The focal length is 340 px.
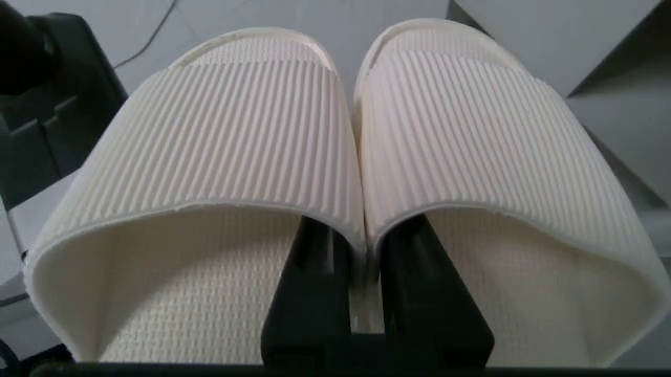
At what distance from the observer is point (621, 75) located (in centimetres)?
49.2

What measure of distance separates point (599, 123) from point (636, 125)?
0.045 metres

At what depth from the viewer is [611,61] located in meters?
0.501

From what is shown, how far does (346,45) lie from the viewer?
2.508 feet

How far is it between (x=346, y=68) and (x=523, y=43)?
358 mm

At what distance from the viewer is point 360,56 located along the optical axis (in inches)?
29.72

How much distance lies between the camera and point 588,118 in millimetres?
493

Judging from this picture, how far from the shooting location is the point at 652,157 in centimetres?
46.2

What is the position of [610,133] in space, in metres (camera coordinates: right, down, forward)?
(0.399, -0.079, 0.481)

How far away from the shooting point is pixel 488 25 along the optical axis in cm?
56.4

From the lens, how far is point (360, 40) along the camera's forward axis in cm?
76.2

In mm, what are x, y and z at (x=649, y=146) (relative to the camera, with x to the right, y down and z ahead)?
(440, -59, 466)
